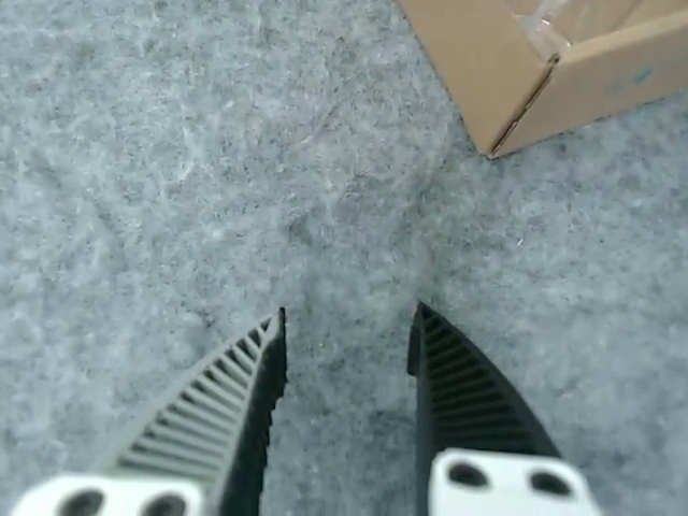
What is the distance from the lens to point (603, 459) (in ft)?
0.485

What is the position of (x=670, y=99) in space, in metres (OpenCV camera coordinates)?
(0.123, -0.061, 0.182)

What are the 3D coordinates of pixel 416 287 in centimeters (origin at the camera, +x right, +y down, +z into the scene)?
(2.4, 0.8, 16.0)

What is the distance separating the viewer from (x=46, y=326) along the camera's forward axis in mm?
156

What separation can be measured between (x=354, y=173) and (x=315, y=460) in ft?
0.310

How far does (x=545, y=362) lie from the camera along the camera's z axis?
0.508 feet

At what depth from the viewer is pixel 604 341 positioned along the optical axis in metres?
0.157

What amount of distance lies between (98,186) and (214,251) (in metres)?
0.047

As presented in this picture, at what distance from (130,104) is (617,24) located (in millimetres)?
178

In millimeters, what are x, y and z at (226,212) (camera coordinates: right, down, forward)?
(-40, -17, 166)

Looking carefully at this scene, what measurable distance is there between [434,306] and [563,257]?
4.8 centimetres

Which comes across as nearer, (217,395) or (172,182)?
(217,395)

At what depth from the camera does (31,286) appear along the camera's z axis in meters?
0.159

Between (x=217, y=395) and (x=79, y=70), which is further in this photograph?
(x=79, y=70)

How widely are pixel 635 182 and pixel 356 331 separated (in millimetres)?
113

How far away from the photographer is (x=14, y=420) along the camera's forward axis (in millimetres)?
148

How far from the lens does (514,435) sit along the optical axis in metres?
0.093

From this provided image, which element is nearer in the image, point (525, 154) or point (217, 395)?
point (217, 395)

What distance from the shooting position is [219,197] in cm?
16.7

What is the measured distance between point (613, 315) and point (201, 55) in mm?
171

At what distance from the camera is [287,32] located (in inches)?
7.25
